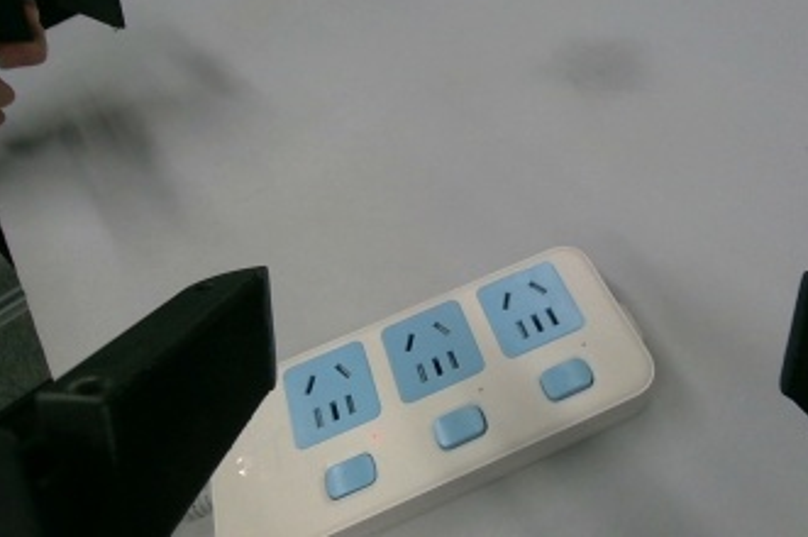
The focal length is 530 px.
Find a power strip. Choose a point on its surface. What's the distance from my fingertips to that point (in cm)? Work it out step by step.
Where the fingertips would meet: pixel (514, 274), depth ≈ 11.2 cm
Power strip: pixel (450, 394), depth ≈ 19.6 cm
Forward = object depth - fingertip depth = 19.6 - 11.2 = 8.4 cm
Right of the fingertips ≈ -1.7 cm
Down from the fingertips ≈ 4.9 cm
Distance = sqrt(forward^2 + right^2 + down^2) = sqrt(8.4^2 + (-1.7)^2 + 4.9^2) = 9.9 cm
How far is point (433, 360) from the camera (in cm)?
20.5
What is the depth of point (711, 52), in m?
0.321
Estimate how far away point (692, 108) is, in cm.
29.8
